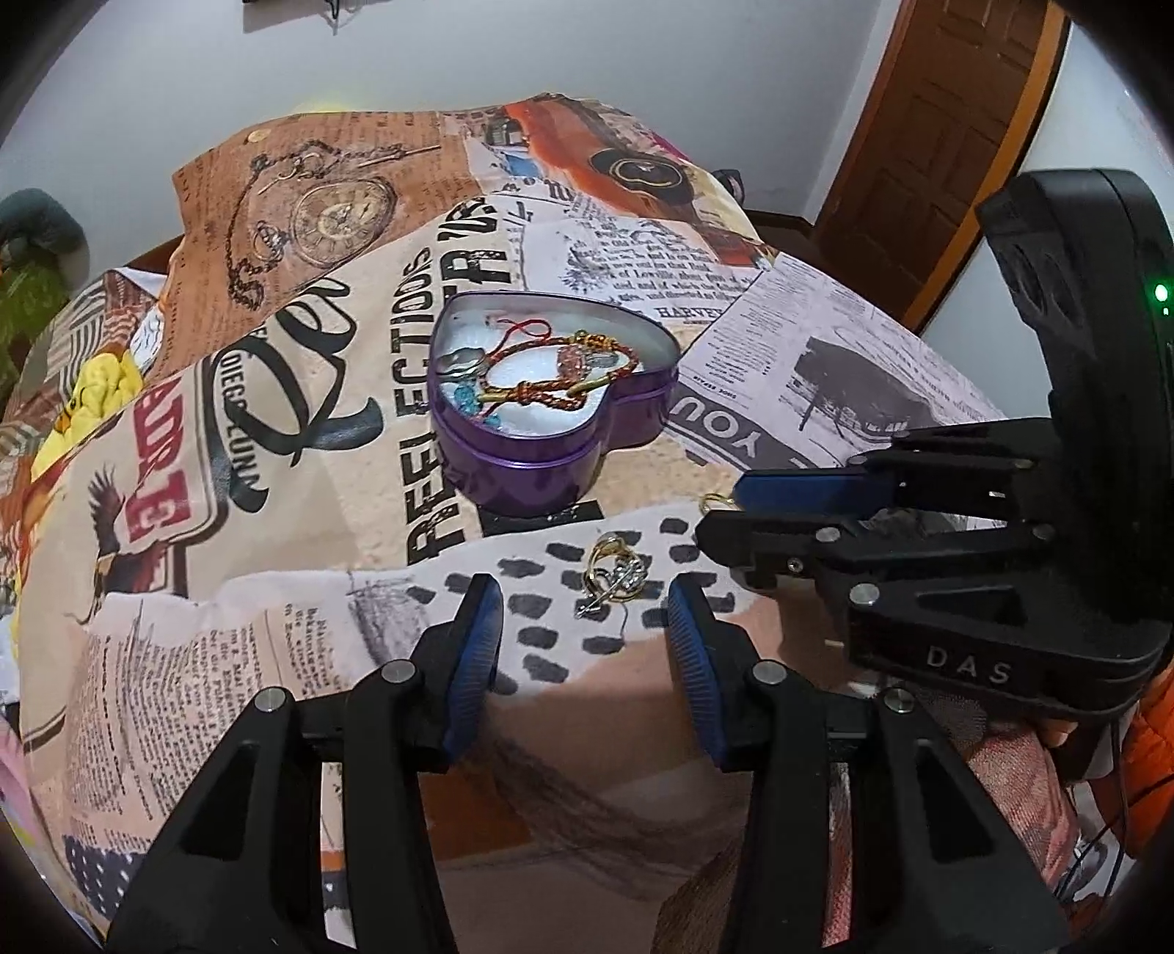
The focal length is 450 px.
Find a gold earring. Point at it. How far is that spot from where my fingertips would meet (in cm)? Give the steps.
Where the fingertips would meet: at (587, 590), depth ≈ 13.1 cm
Gold earring: at (611, 577), depth ≈ 13.5 cm
Forward = object depth − fingertip depth = 13.5 − 13.1 = 0.4 cm
Right of the fingertips ≈ 0.7 cm
Down from the fingertips ≈ -0.3 cm
Total distance = √(forward² + right² + down²) = √(0.4² + 0.7² + (-0.3)²) = 0.9 cm
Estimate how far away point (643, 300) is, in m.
0.25
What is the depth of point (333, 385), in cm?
19.5
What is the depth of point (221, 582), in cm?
12.1
